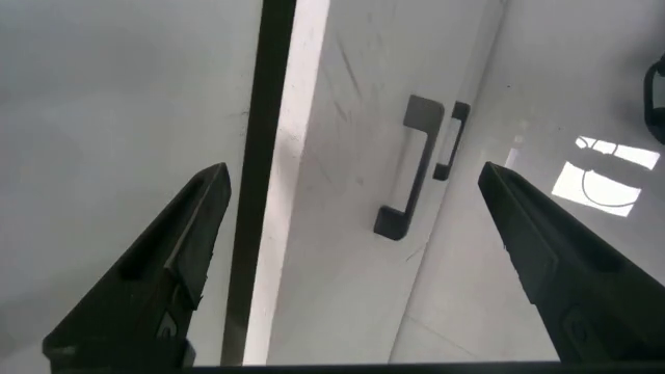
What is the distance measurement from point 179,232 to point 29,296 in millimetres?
89

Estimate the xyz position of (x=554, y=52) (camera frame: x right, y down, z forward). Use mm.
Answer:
(370, -230, 544)

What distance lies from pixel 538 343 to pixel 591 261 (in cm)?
67.3

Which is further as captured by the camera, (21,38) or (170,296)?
(21,38)

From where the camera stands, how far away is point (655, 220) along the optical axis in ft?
1.642

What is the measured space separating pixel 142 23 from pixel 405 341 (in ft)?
2.616

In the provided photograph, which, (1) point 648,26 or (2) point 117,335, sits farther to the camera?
(1) point 648,26

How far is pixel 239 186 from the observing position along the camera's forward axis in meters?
0.191

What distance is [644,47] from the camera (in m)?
0.483

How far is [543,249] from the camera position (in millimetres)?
89

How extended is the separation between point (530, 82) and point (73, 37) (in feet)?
2.104

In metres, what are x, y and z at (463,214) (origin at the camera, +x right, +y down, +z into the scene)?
(0.263, 0.043, 0.658)

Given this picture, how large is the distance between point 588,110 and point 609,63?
0.072m

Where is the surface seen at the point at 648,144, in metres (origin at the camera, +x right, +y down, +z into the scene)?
(0.478, -0.071, 0.493)

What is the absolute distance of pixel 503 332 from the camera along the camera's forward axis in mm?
646

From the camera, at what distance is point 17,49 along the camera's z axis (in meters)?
0.102

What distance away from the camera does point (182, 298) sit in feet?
0.278

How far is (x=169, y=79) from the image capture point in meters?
0.141

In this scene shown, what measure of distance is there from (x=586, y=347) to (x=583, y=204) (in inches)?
23.37

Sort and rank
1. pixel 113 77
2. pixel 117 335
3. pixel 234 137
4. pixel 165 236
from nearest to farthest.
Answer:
pixel 117 335 < pixel 165 236 < pixel 113 77 < pixel 234 137

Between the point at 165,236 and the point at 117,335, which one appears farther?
the point at 165,236

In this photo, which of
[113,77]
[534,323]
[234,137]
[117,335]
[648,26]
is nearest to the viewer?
[117,335]

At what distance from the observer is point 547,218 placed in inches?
3.78
